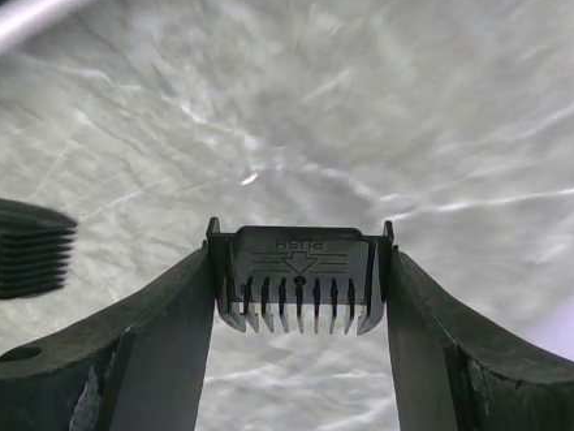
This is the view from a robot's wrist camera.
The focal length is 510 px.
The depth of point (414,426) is 4 in.
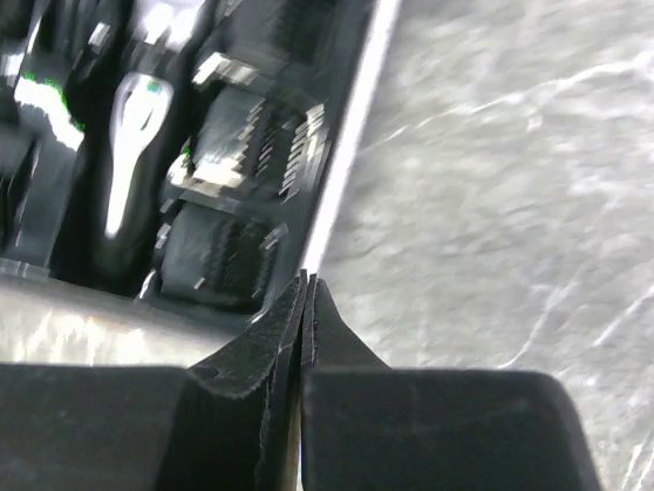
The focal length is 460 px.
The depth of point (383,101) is 11 in.
